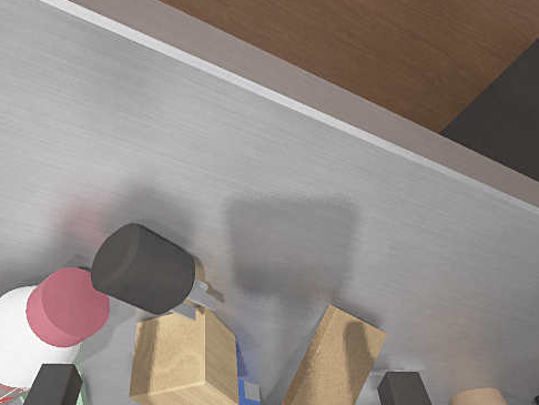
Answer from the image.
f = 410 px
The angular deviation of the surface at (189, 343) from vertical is 0°.
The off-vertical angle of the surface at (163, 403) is 90°.
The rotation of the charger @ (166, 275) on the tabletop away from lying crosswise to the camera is 51°.
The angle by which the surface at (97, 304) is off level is 90°.
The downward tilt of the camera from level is 43°.
